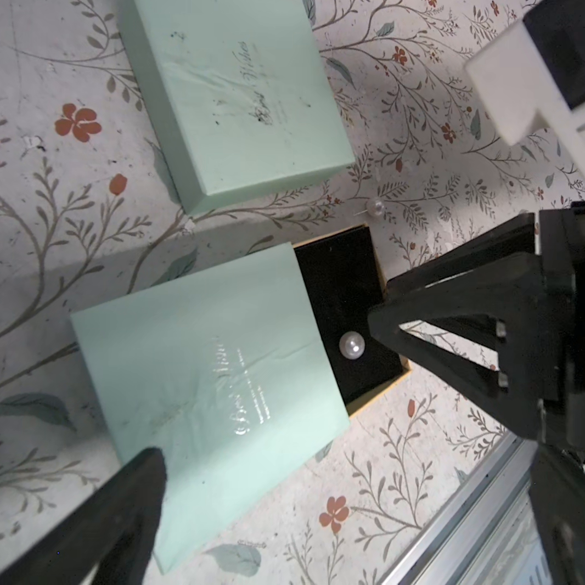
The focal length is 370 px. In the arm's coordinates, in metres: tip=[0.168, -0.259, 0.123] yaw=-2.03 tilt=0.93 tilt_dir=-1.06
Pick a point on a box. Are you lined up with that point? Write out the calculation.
Box: at (223, 55)
Going straight down, the gripper lands at: (237, 425)
Offset right in the picture ≈ -0.020 m
Offset up in the picture ≈ 0.154 m
Picture right, in the arm's axes = (cos(yaw), sin(yaw)) = (cos(-2.03), sin(-2.03)) = (-0.443, -0.896)
Picture up, in the arm's axes = (-sin(yaw), cos(yaw)) = (0.896, -0.443)
Move = offset right * picture right + offset up * picture up = -0.020 * (-0.443, -0.896) + 0.154 * (0.896, -0.443) = (0.147, -0.050) m
New position = tip + move = (0.168, -0.259) + (0.147, -0.050) = (0.315, -0.309) m
Distance to move = sqrt(0.147^2 + (-0.050)^2) = 0.155 m
Lined up (within 0.02 m)? 0.155 >= 0.02, so no
